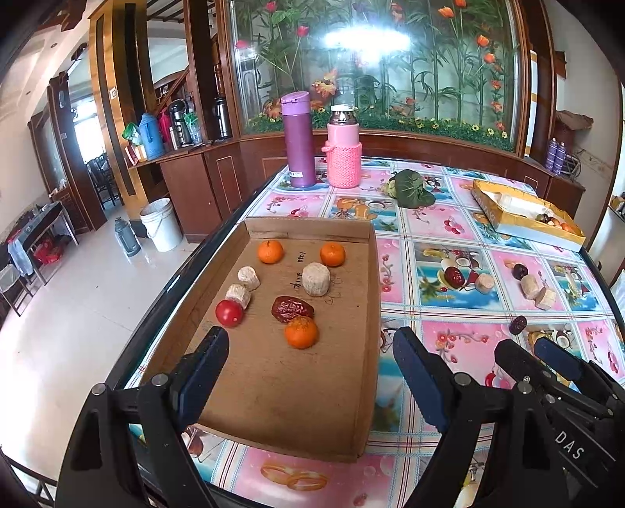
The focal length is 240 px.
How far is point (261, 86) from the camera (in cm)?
115.5
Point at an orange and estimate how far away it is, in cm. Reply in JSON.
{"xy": [300, 332], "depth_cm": 21.9}
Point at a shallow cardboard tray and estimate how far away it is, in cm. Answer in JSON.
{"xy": [276, 397], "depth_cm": 19.3}
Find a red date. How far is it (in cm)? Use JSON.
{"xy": [287, 307], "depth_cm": 24.5}
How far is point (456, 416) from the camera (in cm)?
5.1
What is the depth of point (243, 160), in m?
1.422
